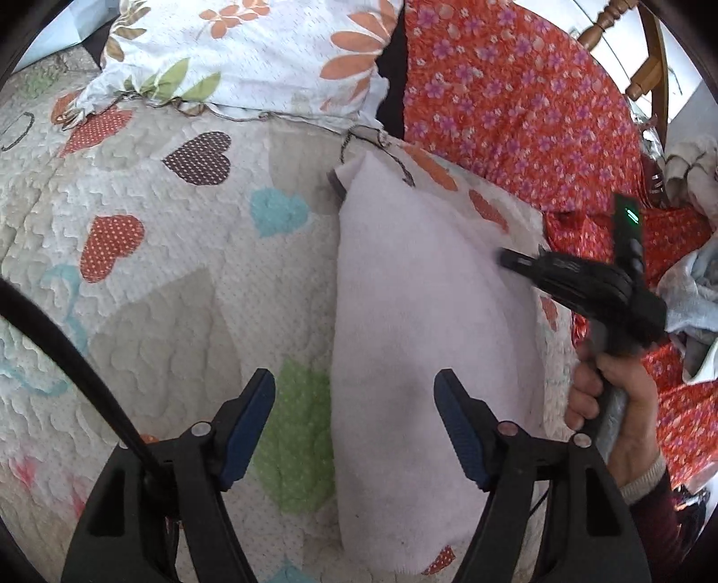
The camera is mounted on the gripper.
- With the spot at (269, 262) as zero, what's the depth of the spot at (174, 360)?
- approx. -57 mm
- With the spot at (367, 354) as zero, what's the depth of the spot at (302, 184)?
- approx. 85 mm
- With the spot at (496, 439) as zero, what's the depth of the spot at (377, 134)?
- approx. 239 mm
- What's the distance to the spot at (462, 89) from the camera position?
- approx. 323 mm
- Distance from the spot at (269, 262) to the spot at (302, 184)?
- approx. 95 mm
